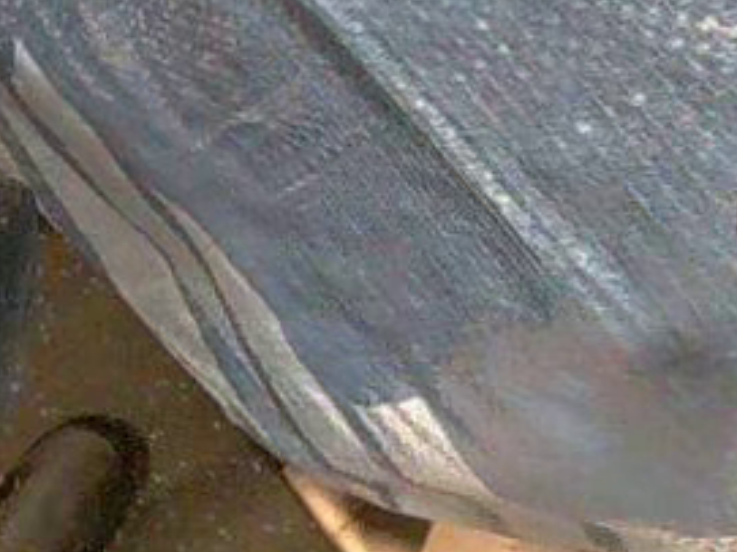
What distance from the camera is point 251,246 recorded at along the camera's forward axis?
24.6 cm

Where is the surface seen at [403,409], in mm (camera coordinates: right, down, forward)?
(7, 30, 257)

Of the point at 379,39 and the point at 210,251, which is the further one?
the point at 210,251

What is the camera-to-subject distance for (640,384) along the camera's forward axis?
181mm

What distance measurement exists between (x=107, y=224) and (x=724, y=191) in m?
0.243

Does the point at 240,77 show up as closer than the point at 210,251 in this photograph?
Yes

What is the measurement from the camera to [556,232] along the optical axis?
16.4cm

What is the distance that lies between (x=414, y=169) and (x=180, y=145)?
69 millimetres

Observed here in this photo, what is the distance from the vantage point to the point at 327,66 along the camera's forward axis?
0.563ft

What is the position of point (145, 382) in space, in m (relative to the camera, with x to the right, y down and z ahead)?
(-0.129, 0.060, 0.626)

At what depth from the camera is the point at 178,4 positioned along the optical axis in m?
0.188

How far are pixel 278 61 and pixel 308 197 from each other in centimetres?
3.4

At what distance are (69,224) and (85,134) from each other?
9.7 centimetres

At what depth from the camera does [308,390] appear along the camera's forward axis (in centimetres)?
29.2

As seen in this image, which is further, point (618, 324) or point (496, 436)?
point (496, 436)

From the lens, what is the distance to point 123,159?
0.270 metres

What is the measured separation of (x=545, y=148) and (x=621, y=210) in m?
0.013

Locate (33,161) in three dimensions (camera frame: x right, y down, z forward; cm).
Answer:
(-10.9, -3.7, 34.4)

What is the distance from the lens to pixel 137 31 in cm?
20.4

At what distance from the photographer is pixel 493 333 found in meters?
0.198

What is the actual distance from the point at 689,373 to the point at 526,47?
59 millimetres
